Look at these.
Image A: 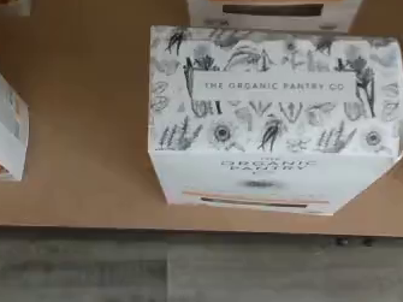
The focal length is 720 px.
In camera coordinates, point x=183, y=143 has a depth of 0.344 m.
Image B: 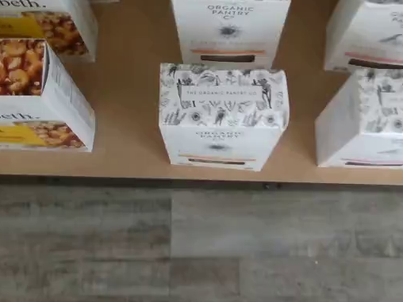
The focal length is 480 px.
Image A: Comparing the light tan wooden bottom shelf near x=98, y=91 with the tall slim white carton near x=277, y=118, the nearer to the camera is the tall slim white carton.
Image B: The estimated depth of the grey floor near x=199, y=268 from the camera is 0.668 m.
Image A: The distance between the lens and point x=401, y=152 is 0.343 m.
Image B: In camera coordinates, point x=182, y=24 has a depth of 0.544 m.
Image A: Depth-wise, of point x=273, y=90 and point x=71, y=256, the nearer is point x=273, y=90.
